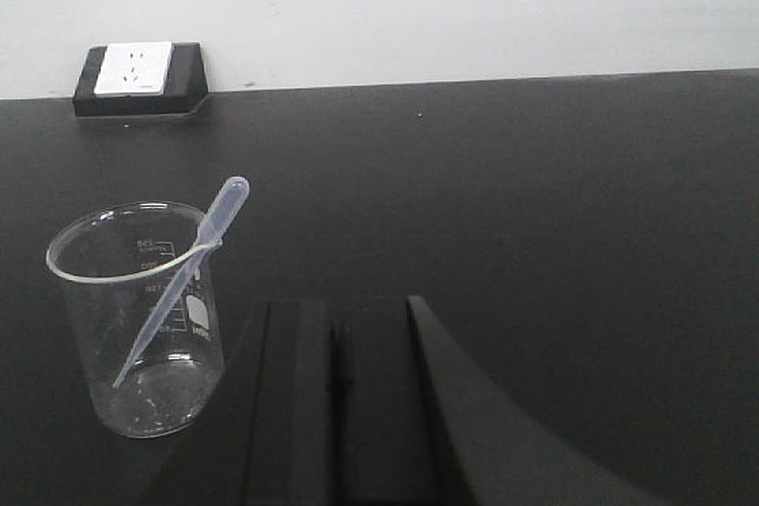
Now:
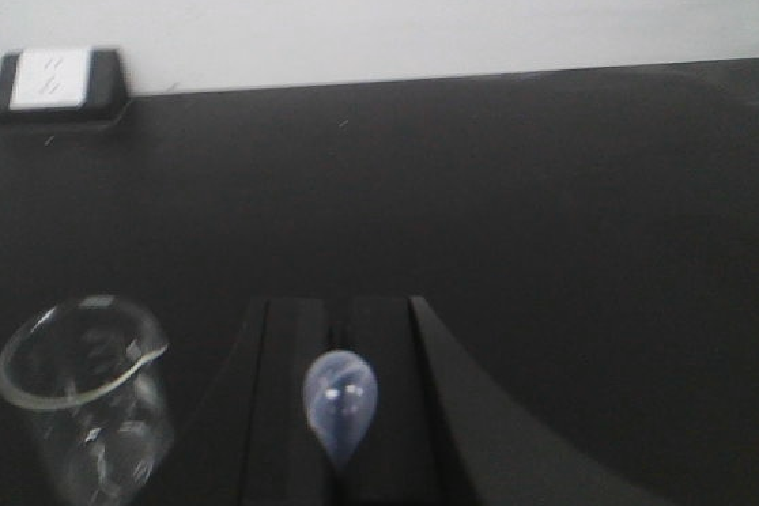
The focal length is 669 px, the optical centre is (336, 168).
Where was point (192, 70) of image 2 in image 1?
[269, 67]
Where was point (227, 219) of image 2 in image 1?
[296, 188]
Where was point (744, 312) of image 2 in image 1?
out of view
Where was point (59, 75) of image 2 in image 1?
[141, 65]
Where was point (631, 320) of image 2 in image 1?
[750, 285]
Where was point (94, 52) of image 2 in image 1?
[176, 45]
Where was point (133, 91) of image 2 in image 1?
[211, 87]
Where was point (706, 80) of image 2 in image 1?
out of view
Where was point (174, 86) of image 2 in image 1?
[251, 84]
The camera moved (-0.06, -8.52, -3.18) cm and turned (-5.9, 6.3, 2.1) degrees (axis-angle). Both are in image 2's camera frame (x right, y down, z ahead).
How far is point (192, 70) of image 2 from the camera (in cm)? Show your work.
Match in image 1: (269, 67)
Lens distortion: small
Without the rotation = (269, 67) rotated by (5.9, -6.3, -2.1) degrees = (186, -3)
Disparity in y = -3 - 70 = -73 px
Pixels from centre = -3 - 168 = -171 px
Depth = (focal length · move down - pixels from centre · move ahead) / disparity = (669 · (-8.52) - (-171) · (-3.18)) / (-73) = (-5699.88 - 543.78) / (-73) = -6243.66 / (-73) = 85.5 cm
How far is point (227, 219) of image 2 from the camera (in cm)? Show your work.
Match in image 1: (296, 188)
Lens distortion: small
Without the rotation = (296, 188) rotated by (5.9, -6.3, -2.1) degrees = (221, 122)
Disparity in y = 122 - 219 = -97 px
Pixels from centre = 122 - 168 = -46 px
Depth = (focal length · move down - pixels from centre · move ahead) / disparity = (669 · (-8.52) - (-46) · (-3.18)) / (-97) = (-5699.88 - 146.28) / (-97) = -5846.16 / (-97) = 60.3 cm
